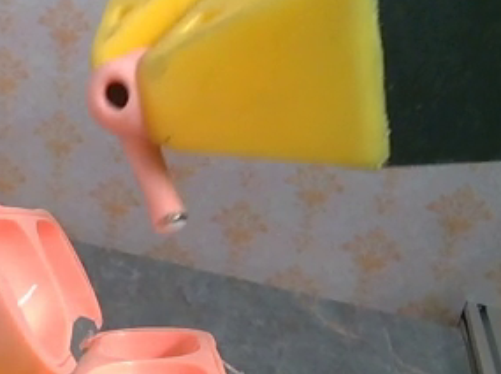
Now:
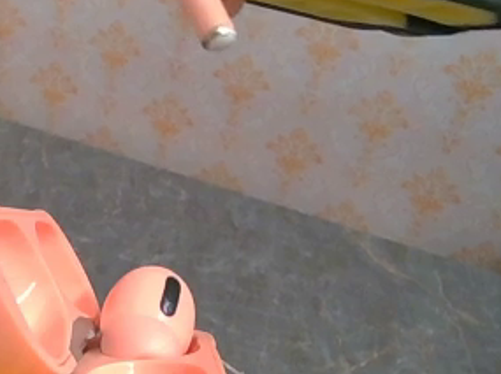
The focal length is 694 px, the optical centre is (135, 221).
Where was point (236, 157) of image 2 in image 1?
[184, 232]
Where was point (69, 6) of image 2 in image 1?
[11, 100]
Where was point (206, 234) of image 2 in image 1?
[160, 312]
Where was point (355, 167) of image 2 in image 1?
[299, 233]
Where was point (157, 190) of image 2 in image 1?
[109, 272]
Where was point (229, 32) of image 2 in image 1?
moved
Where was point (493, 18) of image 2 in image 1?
moved
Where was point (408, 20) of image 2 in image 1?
moved
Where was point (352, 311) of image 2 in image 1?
out of view
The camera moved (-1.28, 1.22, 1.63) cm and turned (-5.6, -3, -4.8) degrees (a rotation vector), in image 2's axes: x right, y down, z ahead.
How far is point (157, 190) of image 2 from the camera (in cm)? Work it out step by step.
Same point in image 1: (109, 272)
Lens distortion: small
Corrected for the turn = (109, 272) rotated by (5.6, 3, 4.8) degrees = (144, 203)
Shift in x = 144 - 157 = -13 px
Pixels from centre = 144 - 135 = 9 px
Depth = (focal length × move right - pixels from centre × move ahead) / shift = (694 × (-1.28) - 9 × 1.63) / (-13) = (-888.32 - 14.67) / (-13) = -902.99 / (-13) = 69.5 cm
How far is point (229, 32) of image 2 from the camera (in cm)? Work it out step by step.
Same point in image 1: it moved, so can't triangulate
Depth by eye ≈ 11.4 cm
